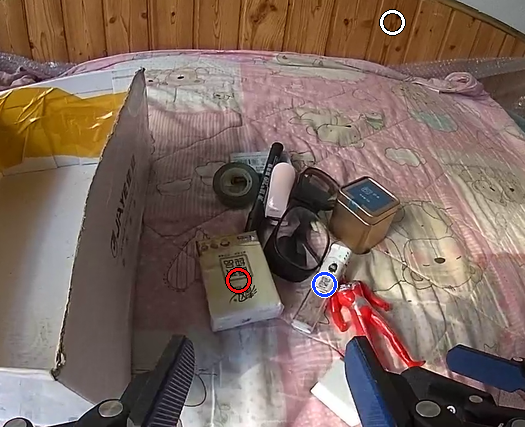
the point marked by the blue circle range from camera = 27.2 cm
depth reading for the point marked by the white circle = 62.4 cm
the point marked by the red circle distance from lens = 25.8 cm
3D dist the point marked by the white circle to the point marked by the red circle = 67.0 cm
